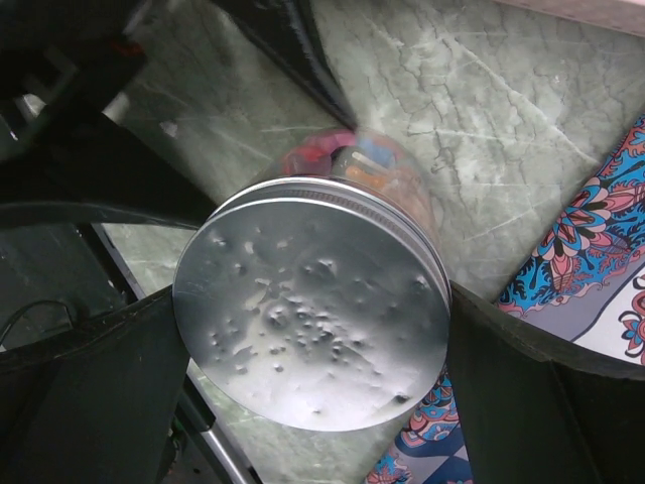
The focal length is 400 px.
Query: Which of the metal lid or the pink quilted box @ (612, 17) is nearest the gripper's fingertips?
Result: metal lid
